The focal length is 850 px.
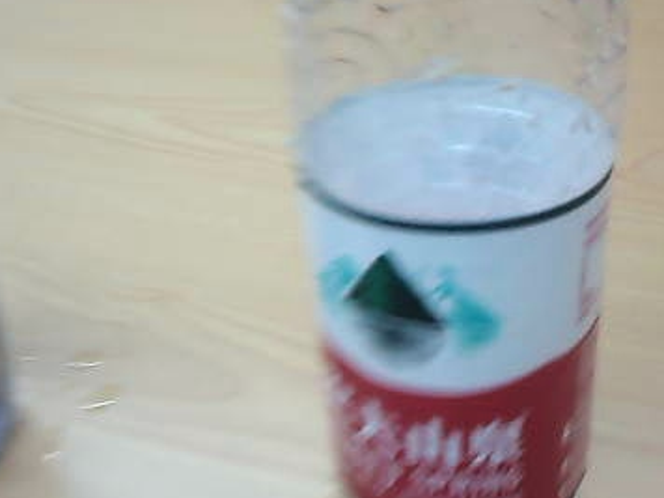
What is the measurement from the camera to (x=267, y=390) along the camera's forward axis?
301 millimetres

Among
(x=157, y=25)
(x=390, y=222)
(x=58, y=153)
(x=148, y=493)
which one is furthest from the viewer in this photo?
(x=157, y=25)

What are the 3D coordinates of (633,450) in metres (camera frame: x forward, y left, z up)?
(0.269, -0.094, -0.063)

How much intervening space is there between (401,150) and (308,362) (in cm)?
18.2

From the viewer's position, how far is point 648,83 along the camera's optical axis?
0.491 m

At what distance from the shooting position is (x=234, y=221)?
0.395 m

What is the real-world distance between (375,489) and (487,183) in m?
0.088

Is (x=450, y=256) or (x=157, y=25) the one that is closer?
(x=450, y=256)

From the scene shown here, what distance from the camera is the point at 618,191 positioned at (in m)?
0.395

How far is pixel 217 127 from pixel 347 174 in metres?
0.346

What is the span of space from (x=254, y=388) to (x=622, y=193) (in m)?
0.200

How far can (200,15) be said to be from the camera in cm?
64.5

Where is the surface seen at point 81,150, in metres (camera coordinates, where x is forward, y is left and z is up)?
(0.467, 0.139, 0.055)

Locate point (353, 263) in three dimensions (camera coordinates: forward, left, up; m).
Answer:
(0.159, -0.004, -0.003)

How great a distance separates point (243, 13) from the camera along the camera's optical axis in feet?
2.106

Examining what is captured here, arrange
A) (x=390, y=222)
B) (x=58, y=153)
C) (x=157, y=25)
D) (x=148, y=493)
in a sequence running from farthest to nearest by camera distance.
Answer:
(x=157, y=25), (x=58, y=153), (x=148, y=493), (x=390, y=222)

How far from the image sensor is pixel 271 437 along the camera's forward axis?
0.927 feet

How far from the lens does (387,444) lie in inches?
7.22

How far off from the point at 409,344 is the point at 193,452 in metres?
0.139

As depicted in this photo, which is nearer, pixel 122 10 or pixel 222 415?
pixel 222 415

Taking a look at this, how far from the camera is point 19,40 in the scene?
2.058 feet

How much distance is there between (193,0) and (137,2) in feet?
0.154

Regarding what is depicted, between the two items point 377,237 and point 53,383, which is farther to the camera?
point 53,383
